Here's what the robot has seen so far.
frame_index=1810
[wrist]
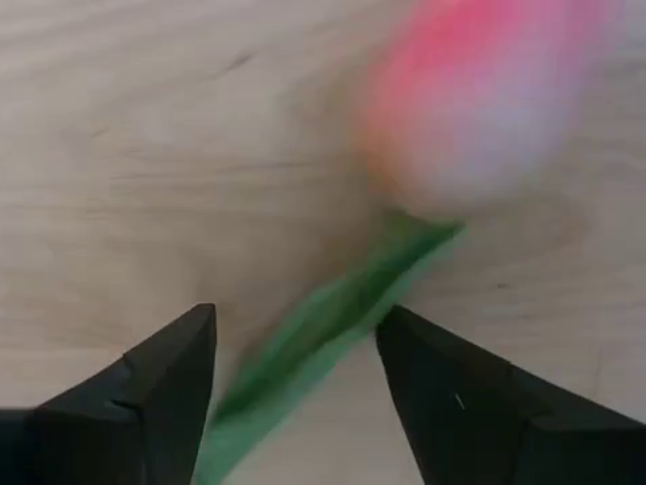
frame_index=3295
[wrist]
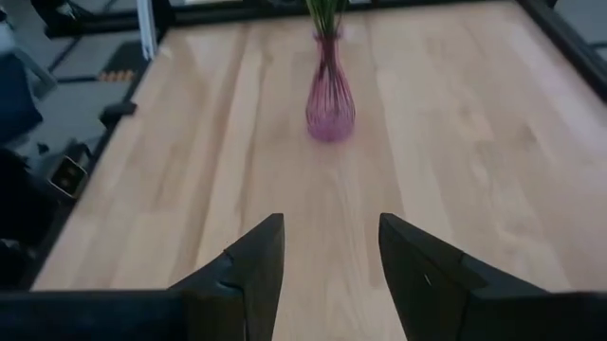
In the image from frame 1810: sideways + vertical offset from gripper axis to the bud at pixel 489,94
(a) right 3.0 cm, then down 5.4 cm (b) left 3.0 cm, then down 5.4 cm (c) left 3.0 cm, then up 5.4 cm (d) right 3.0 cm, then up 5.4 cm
d
